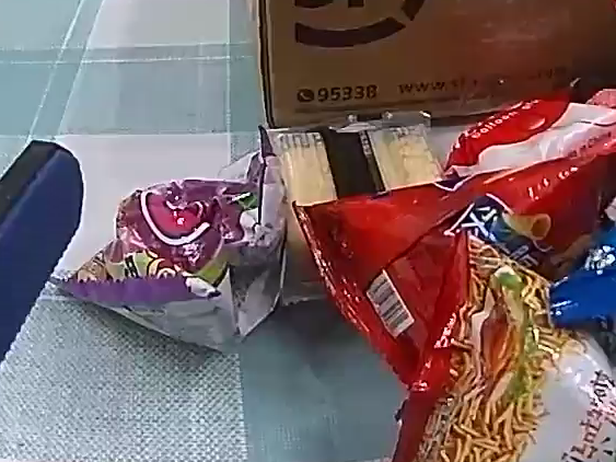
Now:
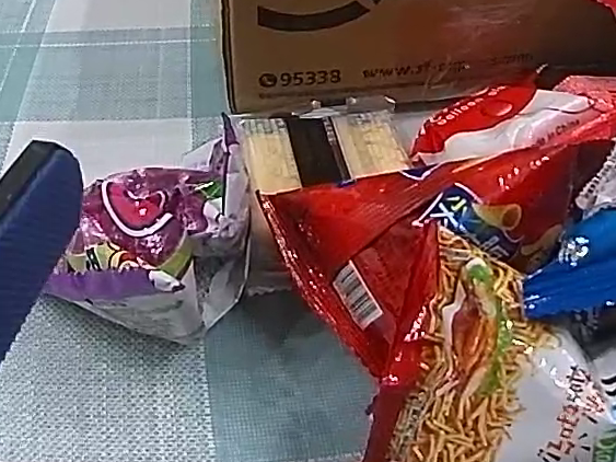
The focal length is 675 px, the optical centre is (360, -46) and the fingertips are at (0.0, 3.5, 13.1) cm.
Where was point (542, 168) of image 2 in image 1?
[570, 178]
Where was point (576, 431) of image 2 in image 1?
[599, 435]
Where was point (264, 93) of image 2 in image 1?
[301, 108]
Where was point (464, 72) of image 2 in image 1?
[499, 87]
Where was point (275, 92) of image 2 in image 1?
[312, 107]
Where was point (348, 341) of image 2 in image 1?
[380, 348]
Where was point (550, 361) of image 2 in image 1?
[575, 367]
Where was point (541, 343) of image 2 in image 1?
[566, 349]
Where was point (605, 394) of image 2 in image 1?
out of view
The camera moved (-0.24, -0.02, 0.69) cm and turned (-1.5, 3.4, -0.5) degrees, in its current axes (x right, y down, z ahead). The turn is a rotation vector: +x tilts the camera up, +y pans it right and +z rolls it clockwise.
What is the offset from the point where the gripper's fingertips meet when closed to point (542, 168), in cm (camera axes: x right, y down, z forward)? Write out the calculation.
In image 1: (570, 178)
Lens distortion: too large to triangulate
Depth ≈ 21.6 cm
Right of the camera ≈ 6.2 cm
Down from the camera ≈ 7.3 cm
From the fingertips = (right, down, depth) − fingertips = (6.2, 7.3, 21.6) − (0.0, 3.5, 13.1) = (6.2, 3.8, 8.5) cm
If I closed now, would that point be between the fingertips? no
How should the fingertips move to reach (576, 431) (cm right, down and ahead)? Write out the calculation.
In image 1: (599, 435)
Lens distortion: too large to triangulate
Depth ≈ 14.2 cm
Right of the camera ≈ 5.8 cm
Down from the camera ≈ 12.9 cm
From the fingertips = (right, down, depth) − fingertips = (5.8, 12.9, 14.2) − (0.0, 3.5, 13.1) = (5.8, 9.4, 1.1) cm
If I closed now, would that point be between the fingertips? no
